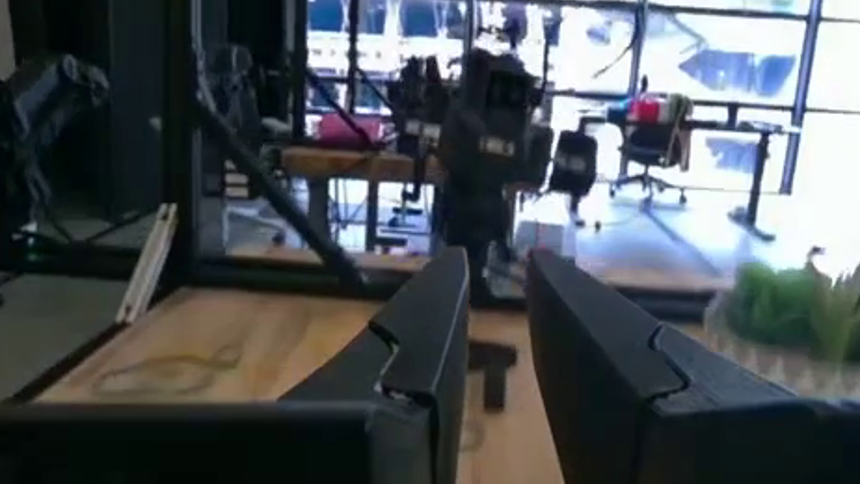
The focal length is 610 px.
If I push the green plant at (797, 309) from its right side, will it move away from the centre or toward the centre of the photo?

toward the centre

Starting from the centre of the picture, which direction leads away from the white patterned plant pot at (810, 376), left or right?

left

